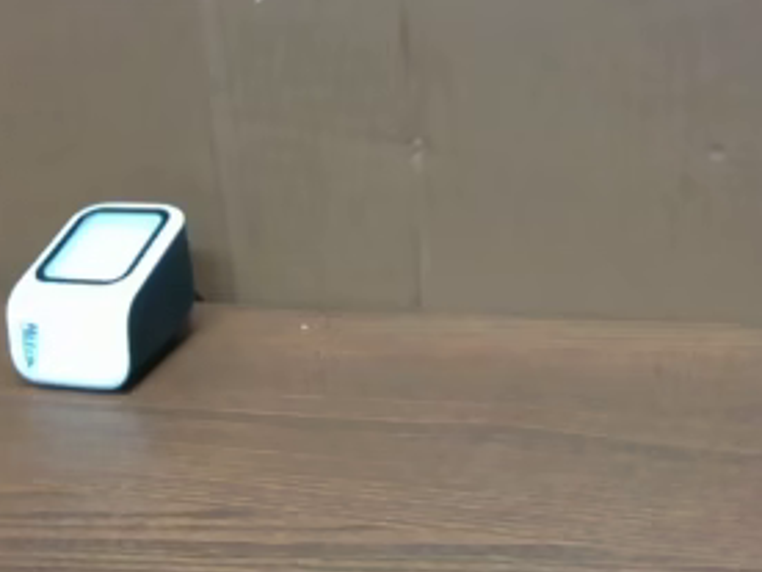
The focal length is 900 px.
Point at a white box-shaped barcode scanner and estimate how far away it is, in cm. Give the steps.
Location: (100, 302)
Opposite edges: (9, 295), (194, 295)
Span in the image = 194 - 9 = 185 px
Real span: about 12.0 cm
Depth = focal length * real span / span in the image = 900 * 12.0 / 185 = 58.4 cm
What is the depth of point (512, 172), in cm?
59.8
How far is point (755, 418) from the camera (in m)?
0.492
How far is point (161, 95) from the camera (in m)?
0.642
